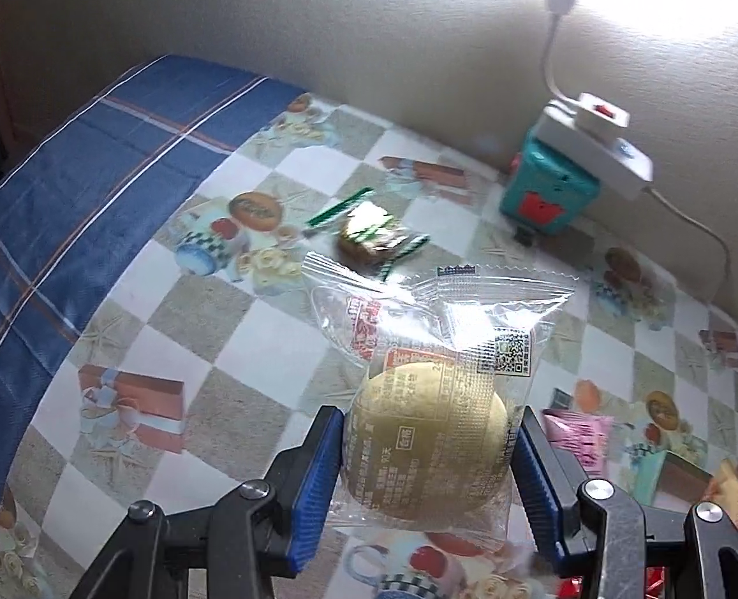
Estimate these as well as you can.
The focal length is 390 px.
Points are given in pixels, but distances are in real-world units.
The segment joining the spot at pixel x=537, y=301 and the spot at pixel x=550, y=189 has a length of 0.253 meters.
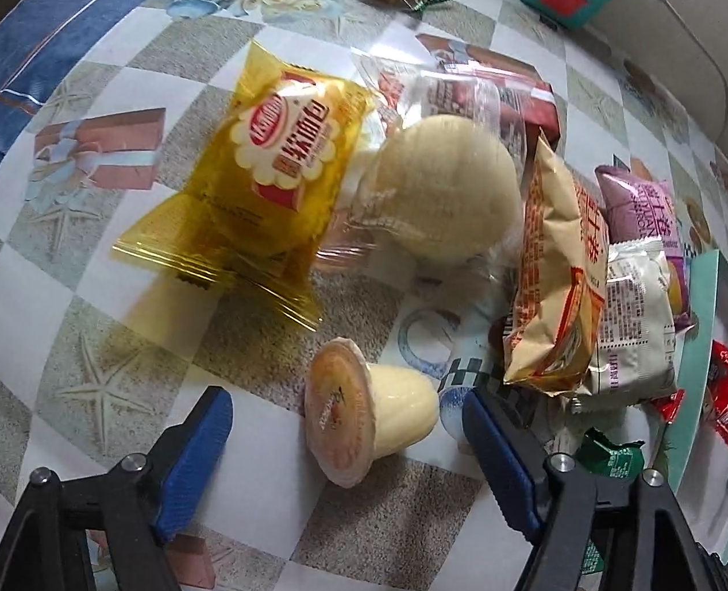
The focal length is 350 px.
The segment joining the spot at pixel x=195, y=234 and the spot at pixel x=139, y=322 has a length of 0.048 meters.
